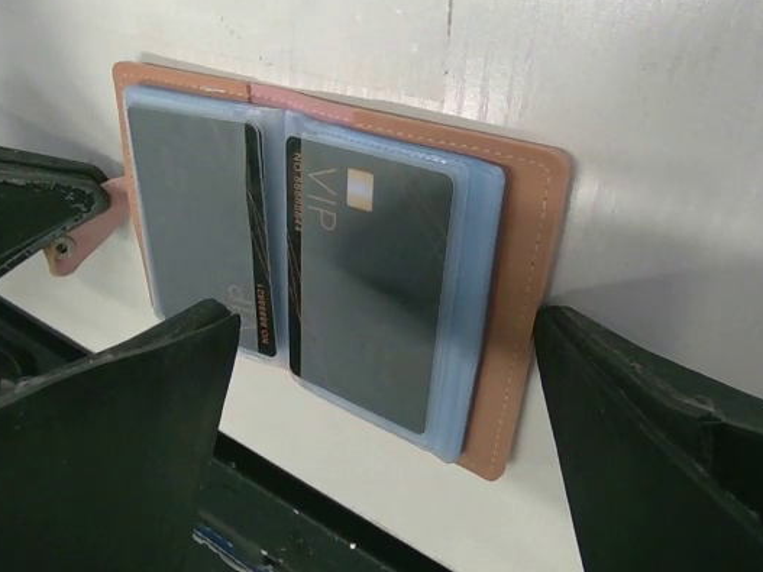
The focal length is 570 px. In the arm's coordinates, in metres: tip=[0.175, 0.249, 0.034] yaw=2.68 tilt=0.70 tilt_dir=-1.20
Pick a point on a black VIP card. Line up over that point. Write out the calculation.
Black VIP card: pixel (369, 215)
Spot straight below the gripper: (416, 288)
Offset right in the picture ≈ -0.016 m
Offset up in the picture ≈ 0.019 m
Picture right, in the arm's axes = (cos(yaw), sin(yaw)) = (cos(2.68), sin(2.68)) = (-0.895, 0.445)
Picture up, in the arm's axes = (-sin(yaw), cos(yaw)) = (-0.445, -0.895)
Move = offset right * picture right + offset up * picture up = -0.016 * (-0.895, 0.445) + 0.019 * (-0.445, -0.895) = (0.006, -0.024) m
Target = tip + move = (0.175, 0.249) + (0.006, -0.024) = (0.181, 0.225) m
Distance to move = sqrt(0.006^2 + (-0.024)^2) = 0.025 m
Lined up to begin with (within 0.02 m)? 0.025 >= 0.02, so no
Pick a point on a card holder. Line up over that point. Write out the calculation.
Card holder: pixel (536, 171)
Spot straight below the gripper: (416, 288)
Offset right in the picture ≈ 0.028 m
Offset up in the picture ≈ 0.038 m
Picture right, in the arm's axes = (cos(yaw), sin(yaw)) = (cos(2.68), sin(2.68)) = (-0.895, 0.445)
Picture up, in the arm's axes = (-sin(yaw), cos(yaw)) = (-0.445, -0.895)
Move = offset right * picture right + offset up * picture up = 0.028 * (-0.895, 0.445) + 0.038 * (-0.445, -0.895) = (-0.042, -0.022) m
Target = tip + move = (0.175, 0.249) + (-0.042, -0.022) = (0.133, 0.227) m
Distance to move = sqrt((-0.042)^2 + (-0.022)^2) = 0.047 m
Lined up to begin with (within 0.02 m)? 0.047 >= 0.02, so no
